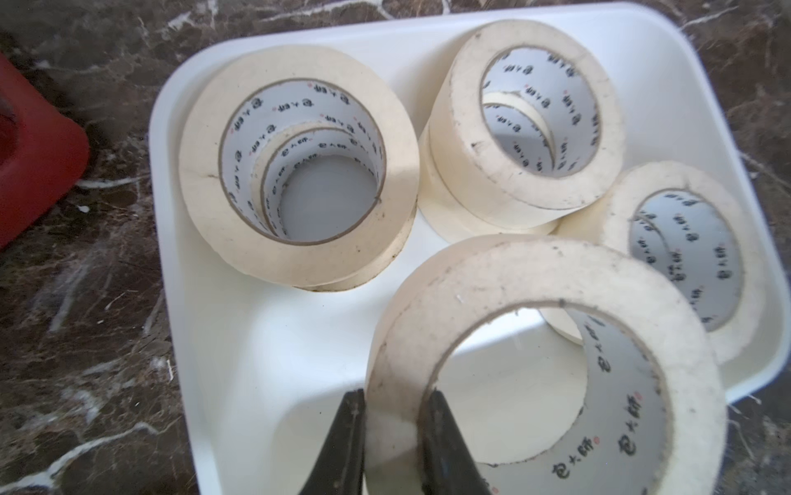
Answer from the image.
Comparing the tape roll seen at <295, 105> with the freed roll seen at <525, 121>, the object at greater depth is the freed roll.
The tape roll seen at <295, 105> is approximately 12 centimeters in width.
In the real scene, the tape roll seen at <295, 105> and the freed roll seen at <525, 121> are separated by 17 centimeters, point to point.
